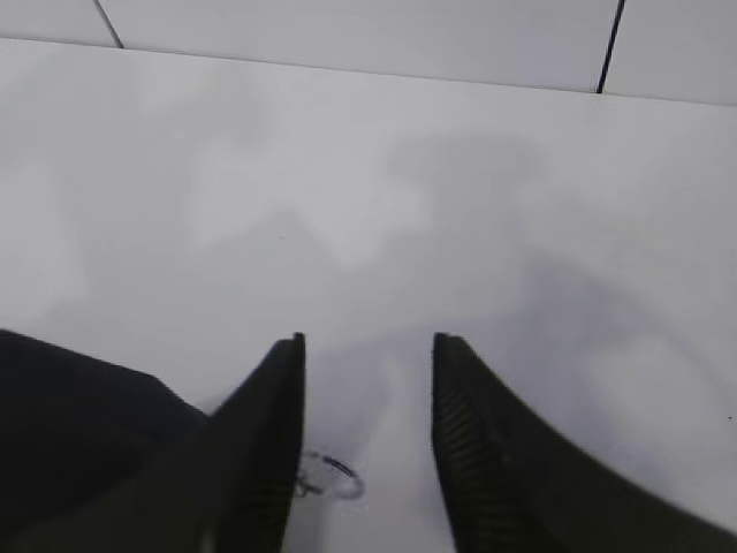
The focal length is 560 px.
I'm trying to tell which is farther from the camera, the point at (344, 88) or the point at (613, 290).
the point at (344, 88)
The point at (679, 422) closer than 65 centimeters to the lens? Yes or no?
yes
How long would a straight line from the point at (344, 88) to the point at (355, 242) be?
15.1 centimeters
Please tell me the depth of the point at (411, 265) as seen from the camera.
33.4 centimeters
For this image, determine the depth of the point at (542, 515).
6.2 centimeters
